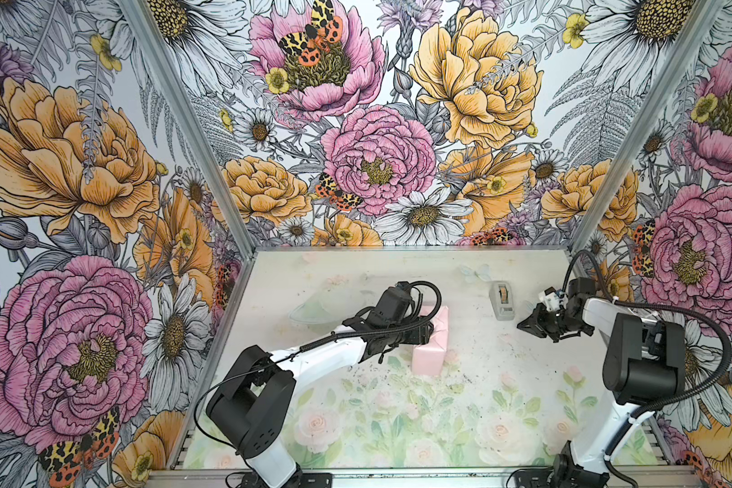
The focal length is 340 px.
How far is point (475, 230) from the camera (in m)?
1.239
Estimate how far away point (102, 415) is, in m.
0.656
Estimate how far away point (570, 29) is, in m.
0.791
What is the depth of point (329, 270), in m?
1.188
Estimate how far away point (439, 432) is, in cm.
83.6
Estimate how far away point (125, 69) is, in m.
0.723
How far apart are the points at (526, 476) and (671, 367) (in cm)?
41.0
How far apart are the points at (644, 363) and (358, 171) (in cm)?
86.3
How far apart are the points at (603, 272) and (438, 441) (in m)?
0.773
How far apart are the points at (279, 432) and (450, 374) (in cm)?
53.6
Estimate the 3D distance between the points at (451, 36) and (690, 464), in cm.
113.6
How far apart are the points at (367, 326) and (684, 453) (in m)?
0.813
